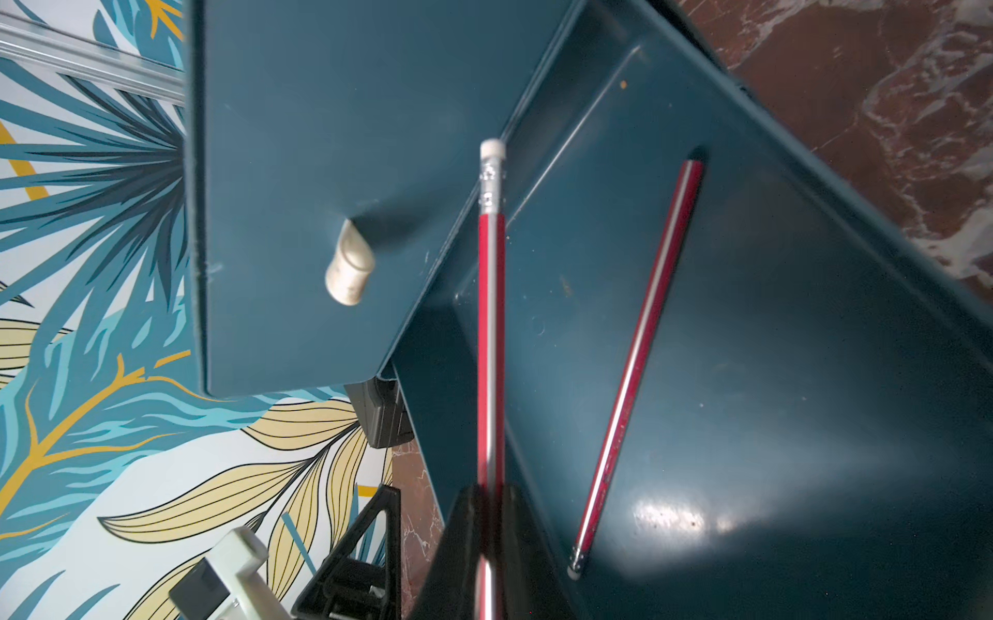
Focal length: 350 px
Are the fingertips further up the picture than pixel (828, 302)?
No.

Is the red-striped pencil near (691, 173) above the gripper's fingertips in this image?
Yes.

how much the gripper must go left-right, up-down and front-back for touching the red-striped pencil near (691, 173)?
Right 2.9 in, then up 2.8 in, then forward 2.9 in.

